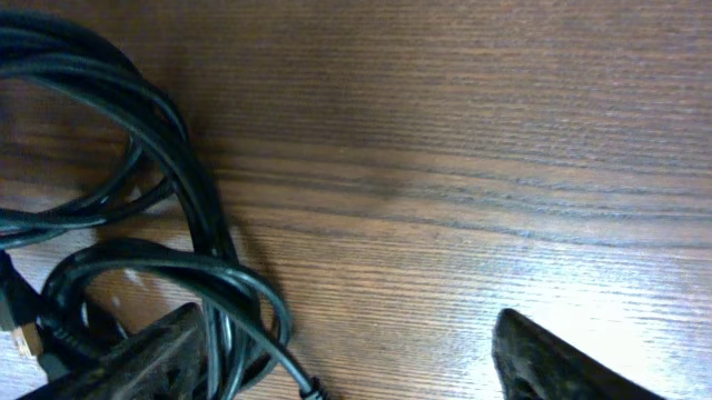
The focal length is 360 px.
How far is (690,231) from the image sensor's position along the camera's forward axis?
0.13 meters

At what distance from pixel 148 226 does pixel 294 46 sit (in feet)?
0.33

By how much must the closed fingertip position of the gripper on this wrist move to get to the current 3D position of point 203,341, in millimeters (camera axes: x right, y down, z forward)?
(-40, 3, 0)

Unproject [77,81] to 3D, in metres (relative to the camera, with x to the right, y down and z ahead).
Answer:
(-0.094, -0.040, 0.122)

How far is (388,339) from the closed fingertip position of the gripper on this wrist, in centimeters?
6.8

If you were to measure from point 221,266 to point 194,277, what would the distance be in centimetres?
1.2

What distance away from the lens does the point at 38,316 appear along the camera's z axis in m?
0.15

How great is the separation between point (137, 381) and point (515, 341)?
79 mm

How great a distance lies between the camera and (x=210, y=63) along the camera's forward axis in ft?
0.47

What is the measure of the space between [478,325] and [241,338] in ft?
0.32

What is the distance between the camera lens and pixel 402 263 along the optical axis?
0.15 meters

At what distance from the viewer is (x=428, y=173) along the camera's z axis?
14.1 centimetres

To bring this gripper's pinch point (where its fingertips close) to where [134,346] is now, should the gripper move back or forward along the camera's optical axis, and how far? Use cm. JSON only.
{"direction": "back", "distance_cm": 2.4}

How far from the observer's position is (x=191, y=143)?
148mm

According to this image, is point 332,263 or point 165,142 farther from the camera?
point 332,263

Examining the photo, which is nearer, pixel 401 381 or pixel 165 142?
pixel 165 142

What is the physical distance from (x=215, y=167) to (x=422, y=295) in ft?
0.33

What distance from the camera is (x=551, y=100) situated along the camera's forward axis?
0.13m

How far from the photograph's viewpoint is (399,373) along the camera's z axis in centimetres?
15.7

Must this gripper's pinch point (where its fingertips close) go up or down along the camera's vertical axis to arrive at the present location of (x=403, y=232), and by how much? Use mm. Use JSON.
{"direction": "up", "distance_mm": 21}

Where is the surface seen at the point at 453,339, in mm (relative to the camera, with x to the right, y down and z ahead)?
(42, 59, 151)

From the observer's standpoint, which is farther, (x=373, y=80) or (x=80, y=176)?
(x=80, y=176)

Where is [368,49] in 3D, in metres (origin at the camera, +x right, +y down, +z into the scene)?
(0.006, -0.056, 0.136)

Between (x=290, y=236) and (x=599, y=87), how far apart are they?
130mm

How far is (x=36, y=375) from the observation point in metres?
0.18
